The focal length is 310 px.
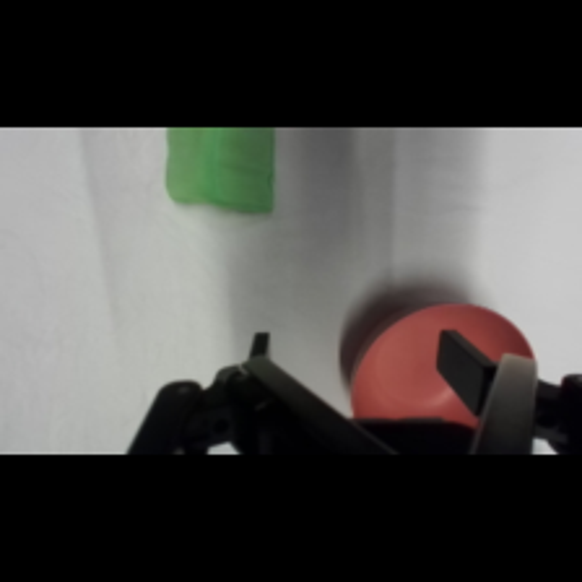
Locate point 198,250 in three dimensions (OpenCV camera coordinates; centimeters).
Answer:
(-9.4, -4.5, 31.6)

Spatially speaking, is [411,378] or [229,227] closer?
[229,227]

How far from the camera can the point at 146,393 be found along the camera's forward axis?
34.7cm

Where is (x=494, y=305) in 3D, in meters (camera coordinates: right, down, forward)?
(0.219, 0.011, 0.340)

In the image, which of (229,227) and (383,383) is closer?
(229,227)

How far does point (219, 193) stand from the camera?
0.270m

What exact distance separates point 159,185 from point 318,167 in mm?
153

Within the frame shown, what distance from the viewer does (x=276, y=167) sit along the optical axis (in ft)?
0.990

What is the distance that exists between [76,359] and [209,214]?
0.212 m

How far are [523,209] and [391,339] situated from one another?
7.37 inches

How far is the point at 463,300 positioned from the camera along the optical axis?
1.105ft

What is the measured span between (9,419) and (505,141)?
0.594 meters

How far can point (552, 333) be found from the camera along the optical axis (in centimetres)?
35.0

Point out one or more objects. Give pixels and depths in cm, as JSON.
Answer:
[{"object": "salmon disc", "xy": [417, 357], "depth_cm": 34.3}, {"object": "green triangle", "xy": [222, 170], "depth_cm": 27.0}]

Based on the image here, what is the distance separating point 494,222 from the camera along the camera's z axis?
1.050ft

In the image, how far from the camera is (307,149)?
299mm

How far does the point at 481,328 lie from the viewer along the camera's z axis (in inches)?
12.32
